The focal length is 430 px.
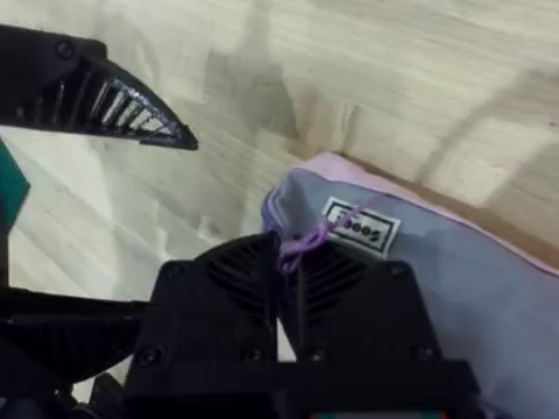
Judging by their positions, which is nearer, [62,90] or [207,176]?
[62,90]

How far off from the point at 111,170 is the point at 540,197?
335 mm

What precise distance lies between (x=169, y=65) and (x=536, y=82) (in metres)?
0.25

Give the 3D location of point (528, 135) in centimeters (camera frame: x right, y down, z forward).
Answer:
(12.4, -3.7, 21.1)

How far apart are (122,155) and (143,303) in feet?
0.60

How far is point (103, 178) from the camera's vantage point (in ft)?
1.30

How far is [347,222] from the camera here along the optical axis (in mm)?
214

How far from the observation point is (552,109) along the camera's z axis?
0.671ft

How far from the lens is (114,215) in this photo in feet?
1.29

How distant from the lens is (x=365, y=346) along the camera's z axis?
11.6cm

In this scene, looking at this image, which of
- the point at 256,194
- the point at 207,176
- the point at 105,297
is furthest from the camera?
the point at 105,297

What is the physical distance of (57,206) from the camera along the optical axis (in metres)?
0.44

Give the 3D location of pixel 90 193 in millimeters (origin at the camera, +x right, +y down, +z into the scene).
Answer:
(-182, -15, 410)

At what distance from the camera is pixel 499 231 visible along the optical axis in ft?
0.74

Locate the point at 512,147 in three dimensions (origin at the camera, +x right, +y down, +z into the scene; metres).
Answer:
(0.119, -0.032, 0.216)

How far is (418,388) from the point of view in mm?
99

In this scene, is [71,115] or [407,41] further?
[407,41]

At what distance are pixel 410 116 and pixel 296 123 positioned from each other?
75 mm

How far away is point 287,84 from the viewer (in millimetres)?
280

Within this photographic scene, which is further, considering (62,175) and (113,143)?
(62,175)

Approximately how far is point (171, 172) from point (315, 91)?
0.14 metres

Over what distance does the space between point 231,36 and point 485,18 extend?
0.16m

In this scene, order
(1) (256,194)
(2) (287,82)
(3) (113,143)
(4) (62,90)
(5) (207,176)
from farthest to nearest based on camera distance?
1. (3) (113,143)
2. (5) (207,176)
3. (1) (256,194)
4. (2) (287,82)
5. (4) (62,90)
